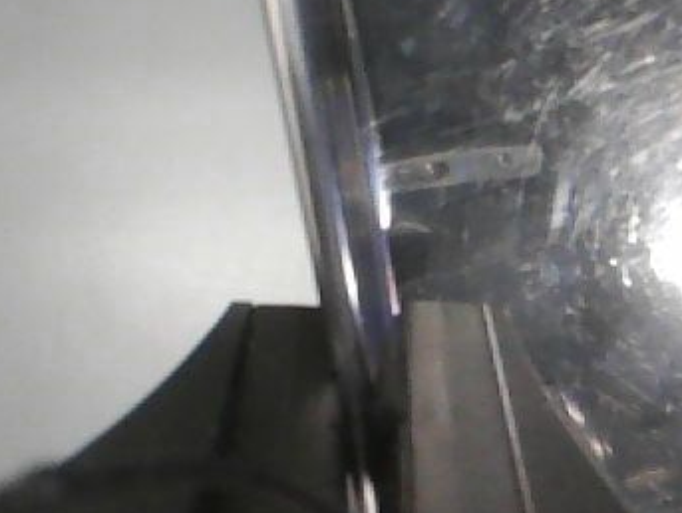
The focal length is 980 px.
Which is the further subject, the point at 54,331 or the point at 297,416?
the point at 54,331

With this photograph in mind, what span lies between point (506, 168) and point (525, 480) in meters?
0.079

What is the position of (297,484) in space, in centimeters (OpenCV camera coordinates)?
(-0.4, 1.9, 8.5)

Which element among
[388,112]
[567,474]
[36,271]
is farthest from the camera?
[36,271]

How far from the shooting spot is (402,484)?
8.5 centimetres

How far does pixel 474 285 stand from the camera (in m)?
0.157

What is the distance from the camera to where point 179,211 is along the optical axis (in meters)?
1.152

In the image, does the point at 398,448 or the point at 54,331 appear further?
the point at 54,331

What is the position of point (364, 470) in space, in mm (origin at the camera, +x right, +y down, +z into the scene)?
(2, 21, 101)

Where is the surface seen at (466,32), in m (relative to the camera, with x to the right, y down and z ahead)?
(0.020, -0.035, 0.152)

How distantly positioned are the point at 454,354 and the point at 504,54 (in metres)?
0.067

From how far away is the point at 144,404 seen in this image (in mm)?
95

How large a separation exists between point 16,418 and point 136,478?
3.700ft

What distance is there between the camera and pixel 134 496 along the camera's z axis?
74 mm

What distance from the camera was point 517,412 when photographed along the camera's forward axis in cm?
9.4

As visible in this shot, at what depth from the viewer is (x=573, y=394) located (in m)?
0.163

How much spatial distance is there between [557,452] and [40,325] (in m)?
1.114

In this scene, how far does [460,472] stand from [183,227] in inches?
42.74

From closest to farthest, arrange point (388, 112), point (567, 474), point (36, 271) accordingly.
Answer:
point (567, 474)
point (388, 112)
point (36, 271)

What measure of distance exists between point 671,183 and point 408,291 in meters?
0.046

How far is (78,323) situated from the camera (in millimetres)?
1134

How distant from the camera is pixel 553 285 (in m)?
0.159

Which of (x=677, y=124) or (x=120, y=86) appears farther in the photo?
(x=120, y=86)
